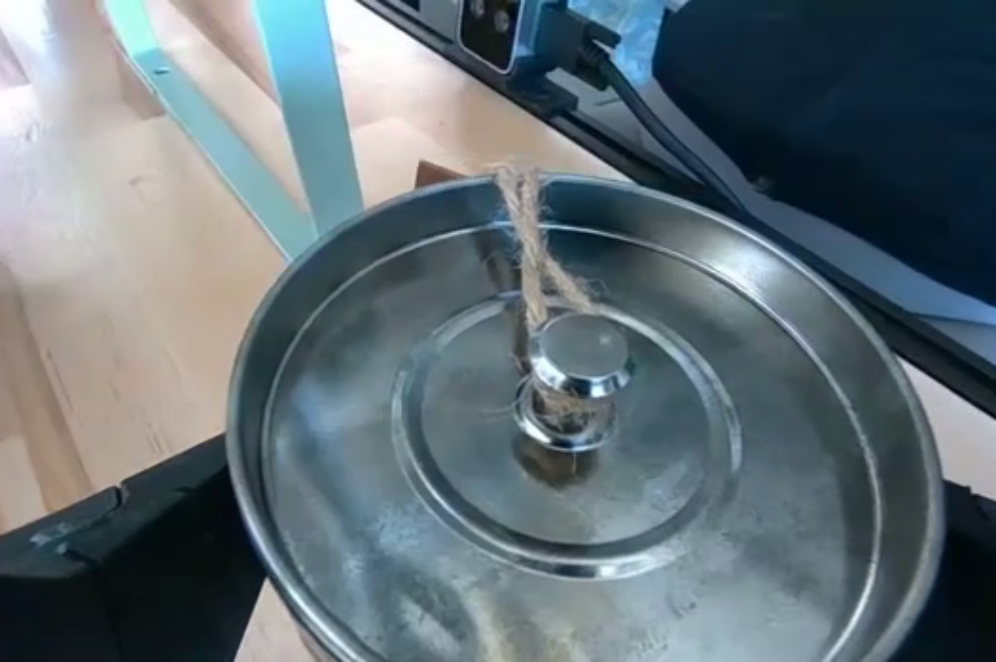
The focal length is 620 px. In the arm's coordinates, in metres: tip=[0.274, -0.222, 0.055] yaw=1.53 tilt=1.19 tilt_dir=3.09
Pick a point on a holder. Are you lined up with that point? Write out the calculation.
Holder: pixel (578, 400)
Where the gripper would land if lowered straight down: (524, 452)
Offset right in the image: about 0.003 m
Offset up in the image: about -0.014 m (as if seen from straight overhead; perspective puts the point's pixel above the landing spot)
Image right, in the arm's axes = (cos(yaw), sin(yaw)) = (cos(1.53), sin(1.53)) = (0.041, 0.999)
Image up, in the arm's axes = (-sin(yaw), cos(yaw)) = (-0.999, 0.041)
Move = offset right * image right + offset up * image up = 0.003 * (0.041, 0.999) + (-0.014) * (-0.999, 0.041) = (0.014, 0.002) m
Target = tip + move = (0.274, -0.222) + (0.014, 0.002) = (0.288, -0.220) m
Length of the move = sqrt(0.014^2 + 0.002^2) = 0.014 m
Lined up (within 0.02 m)? 0.014 < 0.02, so yes
